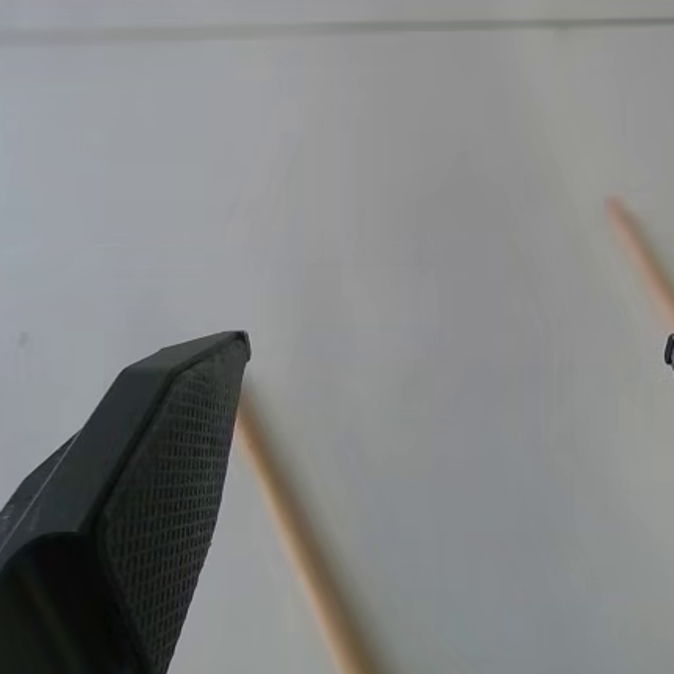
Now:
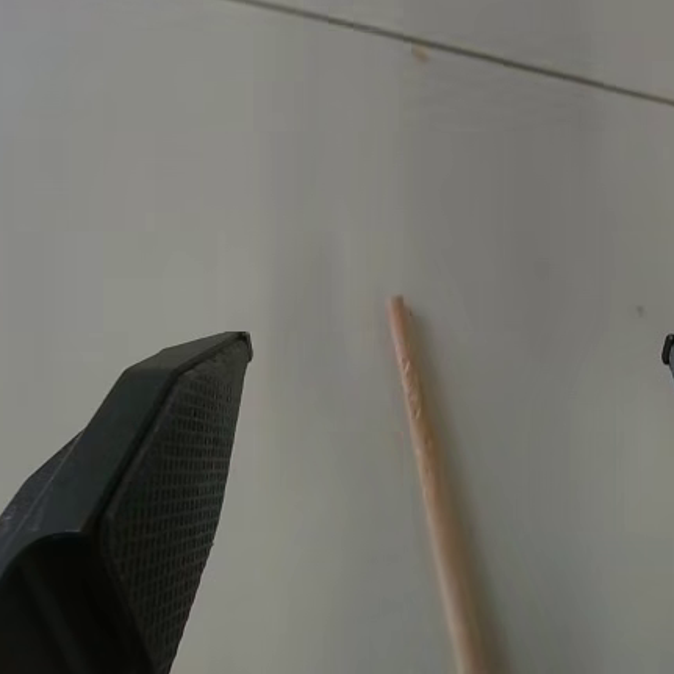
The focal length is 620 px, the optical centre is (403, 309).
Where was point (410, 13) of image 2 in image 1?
[551, 3]
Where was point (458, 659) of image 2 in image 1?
out of view
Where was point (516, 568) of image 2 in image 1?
out of view
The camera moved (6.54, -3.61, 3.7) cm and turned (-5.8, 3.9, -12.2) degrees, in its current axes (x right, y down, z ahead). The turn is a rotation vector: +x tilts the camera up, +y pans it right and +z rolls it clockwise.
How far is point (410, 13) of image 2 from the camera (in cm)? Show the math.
Same point in image 1: (551, 3)
Lens distortion: small
Without the rotation = (551, 3) rotated by (5.8, -3.9, 12.2) degrees = (584, -36)
Shift in x = 584 - 410 = 174 px
Pixels from centre = 584 - 403 = 181 px
Depth = (focal length * move right - pixels from centre * move ahead) / shift = (620 * 6.54 - 181 * 3.7) / 174 = (4054.8 - 669.7) / 174 = 3385.1 / 174 = 19.5 cm
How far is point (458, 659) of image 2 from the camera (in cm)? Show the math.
Same point in image 1: out of view, so can't triangulate
Estimated depth ≈ 16.3 cm
